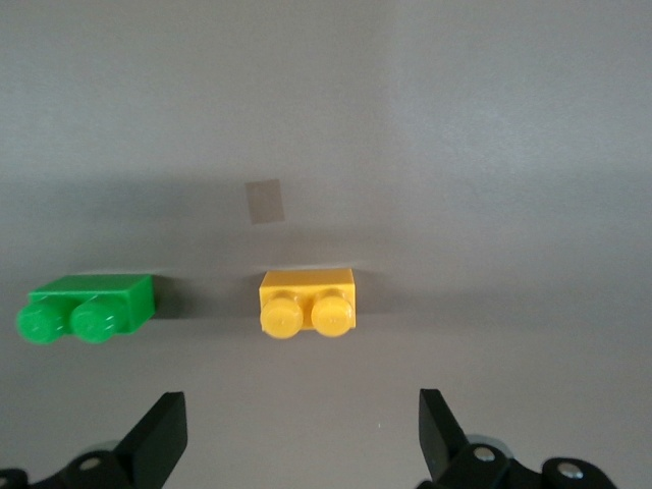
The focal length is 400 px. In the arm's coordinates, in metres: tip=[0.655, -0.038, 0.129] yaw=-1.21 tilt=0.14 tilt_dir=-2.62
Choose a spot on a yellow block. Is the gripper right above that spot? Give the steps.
Yellow block: at (300, 300)
Where the gripper would land: (309, 317)
Gap right in the picture ≈ -0.006 m
Gap up in the picture ≈ 0.007 m
Picture right, in the arm's axes = (cos(yaw), sin(yaw)) = (cos(-1.21), sin(-1.21)) = (0.353, -0.936)
Picture up, in the arm's axes = (-sin(yaw), cos(yaw)) = (0.936, 0.353)
Move = gap right * picture right + gap up * picture up = -0.006 * (0.353, -0.936) + 0.007 * (0.936, 0.353) = (0.004, 0.008) m
Goal = tip + move = (0.655, -0.038) + (0.004, 0.008) = (0.659, -0.030) m
Distance to move = sqrt(0.004^2 + 0.008^2) = 0.009 m
Lined up (within 0.02 m)? 0.009 < 0.02, so yes
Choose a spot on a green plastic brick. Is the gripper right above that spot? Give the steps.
Green plastic brick: at (94, 308)
Where the gripper would land: (309, 317)
Gap right in the picture ≈ -0.131 m
Gap up in the picture ≈ 0.011 m
Picture right, in the arm's axes = (cos(yaw), sin(yaw)) = (cos(-1.21), sin(-1.21)) = (0.353, -0.936)
Picture up, in the arm's axes = (-sin(yaw), cos(yaw)) = (0.936, 0.353)
Move = gap right * picture right + gap up * picture up = -0.131 * (0.353, -0.936) + 0.011 * (0.936, 0.353) = (-0.036, 0.126) m
Goal = tip + move = (0.655, -0.038) + (-0.036, 0.126) = (0.619, 0.088) m
Distance to move = sqrt((-0.036)^2 + 0.126^2) = 0.131 m
Lined up (within 0.02 m)? 0.131 >= 0.02, so no
